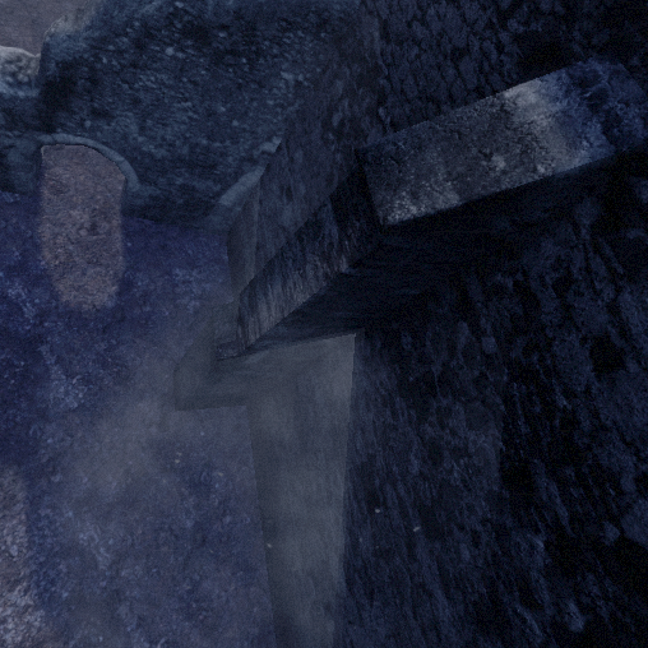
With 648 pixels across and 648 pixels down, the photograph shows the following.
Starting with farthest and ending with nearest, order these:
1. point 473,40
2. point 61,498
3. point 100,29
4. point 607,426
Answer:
point 61,498, point 100,29, point 473,40, point 607,426

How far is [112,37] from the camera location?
166 inches

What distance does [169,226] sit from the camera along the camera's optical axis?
718 centimetres

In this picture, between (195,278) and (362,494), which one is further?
(195,278)

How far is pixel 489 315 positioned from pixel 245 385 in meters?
3.45

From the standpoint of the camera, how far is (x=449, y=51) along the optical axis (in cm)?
331

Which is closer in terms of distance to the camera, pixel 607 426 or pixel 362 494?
pixel 607 426

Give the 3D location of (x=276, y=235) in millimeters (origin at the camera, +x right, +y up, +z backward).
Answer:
(-715, 1331, -5923)

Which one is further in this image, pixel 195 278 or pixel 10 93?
pixel 195 278

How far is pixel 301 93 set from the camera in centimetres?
520

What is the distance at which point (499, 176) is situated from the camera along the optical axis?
2.31 m

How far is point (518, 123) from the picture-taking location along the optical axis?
238 centimetres

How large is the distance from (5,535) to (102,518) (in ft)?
3.15

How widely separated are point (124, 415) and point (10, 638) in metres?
2.40

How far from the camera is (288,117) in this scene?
551 cm

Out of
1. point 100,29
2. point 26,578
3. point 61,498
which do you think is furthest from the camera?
point 61,498

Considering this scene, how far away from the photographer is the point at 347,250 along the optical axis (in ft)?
9.31

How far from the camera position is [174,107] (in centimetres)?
512

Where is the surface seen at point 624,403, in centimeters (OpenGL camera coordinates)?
(164, -42, -234)

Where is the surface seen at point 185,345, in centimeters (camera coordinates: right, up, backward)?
(-222, -31, -649)

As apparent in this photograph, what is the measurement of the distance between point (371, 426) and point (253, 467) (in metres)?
2.94

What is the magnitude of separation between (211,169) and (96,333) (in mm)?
3009

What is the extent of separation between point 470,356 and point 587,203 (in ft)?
4.21
